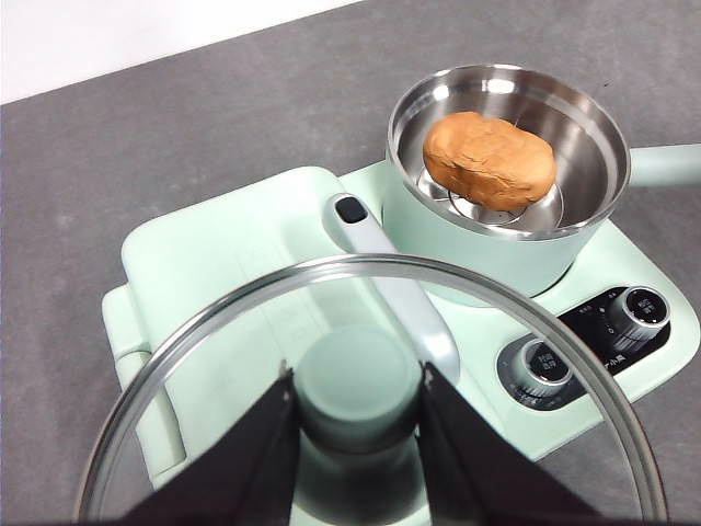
**Work out how far the orange-brown potato at column 487, row 160 is from the small steamer at column 515, row 218. In millimetres, please. Digits only.**
58

**Measure the width of the orange-brown potato at column 487, row 160 from the image. In millimetres, please. Digits only.**
59

**how long is the orange-brown potato at column 487, row 160
In millimetres, please. Digits only.**
91

